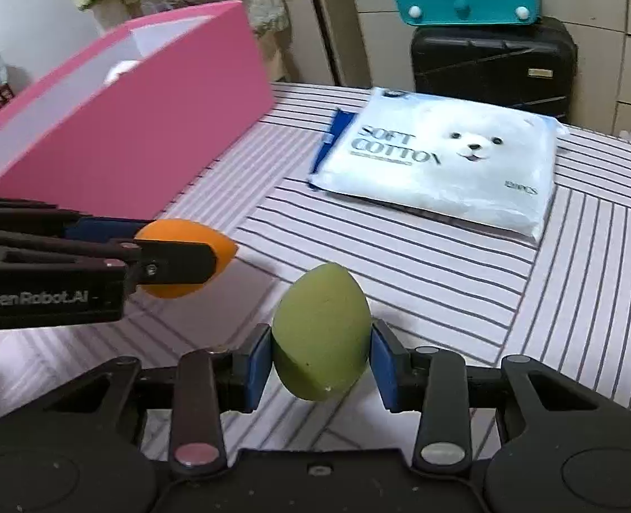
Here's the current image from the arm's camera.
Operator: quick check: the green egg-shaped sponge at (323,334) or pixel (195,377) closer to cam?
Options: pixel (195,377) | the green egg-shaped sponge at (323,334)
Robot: pixel (195,377)
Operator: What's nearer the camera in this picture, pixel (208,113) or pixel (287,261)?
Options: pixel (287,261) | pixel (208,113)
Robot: pixel (287,261)
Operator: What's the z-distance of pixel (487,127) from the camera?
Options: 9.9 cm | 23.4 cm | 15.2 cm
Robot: 23.4 cm
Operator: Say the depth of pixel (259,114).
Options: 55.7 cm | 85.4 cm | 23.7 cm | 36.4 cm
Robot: 36.4 cm
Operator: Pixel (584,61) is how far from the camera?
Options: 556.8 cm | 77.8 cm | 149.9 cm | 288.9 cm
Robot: 77.8 cm
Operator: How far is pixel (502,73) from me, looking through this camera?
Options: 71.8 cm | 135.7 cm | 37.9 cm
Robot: 71.8 cm
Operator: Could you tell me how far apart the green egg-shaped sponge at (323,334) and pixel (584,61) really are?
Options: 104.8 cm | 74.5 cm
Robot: 104.8 cm
